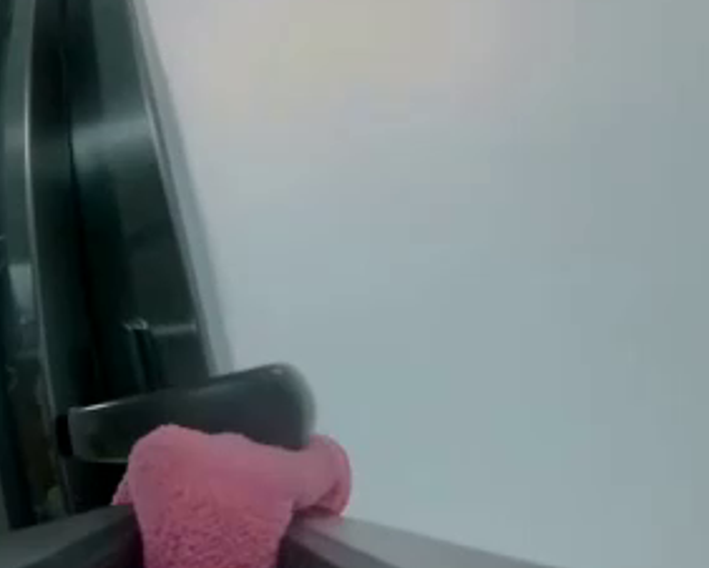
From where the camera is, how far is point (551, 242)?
0.166 metres

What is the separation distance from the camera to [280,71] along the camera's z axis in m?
0.206

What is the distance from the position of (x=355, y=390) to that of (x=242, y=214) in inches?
4.06

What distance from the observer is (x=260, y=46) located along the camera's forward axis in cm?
21.2

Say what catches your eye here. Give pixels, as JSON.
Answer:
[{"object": "handle", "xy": [189, 408]}]

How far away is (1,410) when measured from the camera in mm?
143

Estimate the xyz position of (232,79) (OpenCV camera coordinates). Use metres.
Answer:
(-0.065, -0.125, 0.210)

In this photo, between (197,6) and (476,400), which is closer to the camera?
(476,400)

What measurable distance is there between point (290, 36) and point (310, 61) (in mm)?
26

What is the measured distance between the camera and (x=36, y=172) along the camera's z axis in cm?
17.6

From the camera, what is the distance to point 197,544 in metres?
0.074

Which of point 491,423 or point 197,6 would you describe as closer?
point 491,423

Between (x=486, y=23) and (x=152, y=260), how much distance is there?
213mm

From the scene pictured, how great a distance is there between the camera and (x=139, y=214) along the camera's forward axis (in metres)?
0.183

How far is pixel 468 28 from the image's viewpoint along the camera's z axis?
7.45 inches

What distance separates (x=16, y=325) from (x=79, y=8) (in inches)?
11.46

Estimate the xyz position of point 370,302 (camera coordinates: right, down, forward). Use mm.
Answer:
(7, 8, 174)
